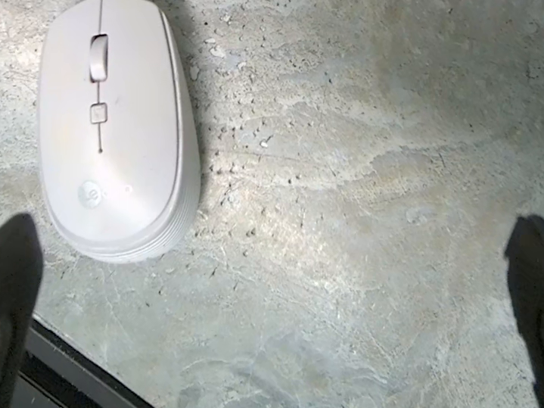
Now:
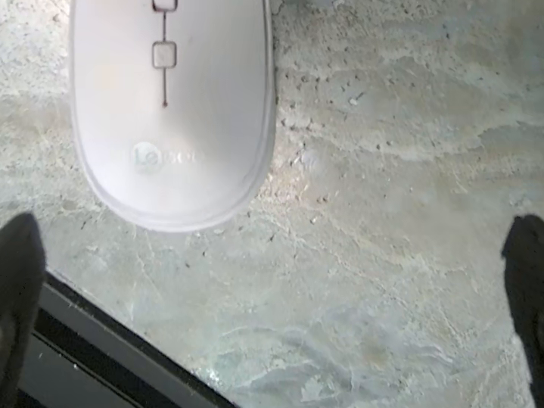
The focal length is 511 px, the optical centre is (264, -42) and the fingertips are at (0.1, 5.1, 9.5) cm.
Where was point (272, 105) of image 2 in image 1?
[193, 151]
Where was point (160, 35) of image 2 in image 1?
[95, 99]
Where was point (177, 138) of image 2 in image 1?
[111, 176]
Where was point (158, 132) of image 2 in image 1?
[97, 173]
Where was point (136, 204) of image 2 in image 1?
[85, 234]
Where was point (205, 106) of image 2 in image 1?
[131, 149]
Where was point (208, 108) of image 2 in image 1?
[133, 150]
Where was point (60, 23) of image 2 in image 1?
[38, 106]
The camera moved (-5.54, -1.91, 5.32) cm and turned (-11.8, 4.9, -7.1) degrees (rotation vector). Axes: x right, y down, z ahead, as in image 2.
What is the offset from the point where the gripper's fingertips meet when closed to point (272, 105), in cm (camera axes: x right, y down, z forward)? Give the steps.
Same point in image 1: (193, 151)
Lens distortion: small
Corrected for the turn = (193, 151) rotated by (11.8, -4.9, 7.1) degrees = (136, 28)
Shift in x = 136 − 272 = -136 px
Pixels from centre = 136 − 264 = -128 px
Depth = (focal length × move right − pixels from centre × move ahead) / shift = (511 × (-5.54) − (-128) × 5.32) / (-136) = (-2830.94 − (-680.96)) / (-136) = -2149.98 / (-136) = 15.8 cm
Right of the camera ≈ 0.2 cm
Down from the camera ≈ 4.3 cm
Offset = (right, down, depth) − fingertips = (0.2, 4.3, 15.8) − (0.1, 5.1, 9.5) = (0.1, -0.8, 6.3) cm
Between the fingers? no
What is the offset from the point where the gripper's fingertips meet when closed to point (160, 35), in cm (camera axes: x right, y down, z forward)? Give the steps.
Same point in image 1: (95, 99)
Lens distortion: small
Corrected for the turn = (95, 99) rotated by (11.8, -4.9, 7.1) degrees = (41, -31)
Shift in x = 41 − 160 = -119 px
Pixels from centre = 41 − 264 = -223 px
Depth = (focal length × move right − pixels from centre × move ahead) / shift = (511 × (-5.54) − (-223) × 5.32) / (-119) = (-2830.94 − (-1186.36)) / (-119) = -1644.58 / (-119) = 13.8 cm
Right of the camera ≈ -2.8 cm
Down from the camera ≈ 1.9 cm
Offset = (right, down, depth) − fingertips = (-2.8, 1.9, 13.8) − (0.1, 5.1, 9.5) = (-2.9, -3.2, 4.3) cm
Between the fingers? no
